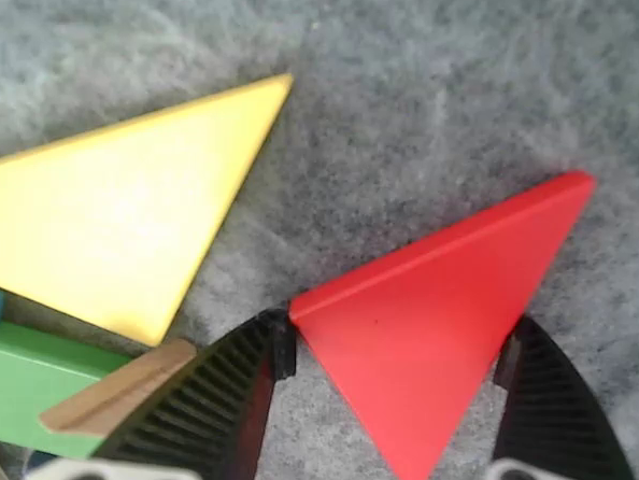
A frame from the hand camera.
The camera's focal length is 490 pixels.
- the yellow triangle seen at 121,217 depth estimate (cm): 10
- point-to-point distance the red triangle seen at 444,316–the yellow triangle seen at 121,217 (cm): 7
- nearer of the red triangle seen at 444,316 and the spot at pixel 128,3: spot at pixel 128,3
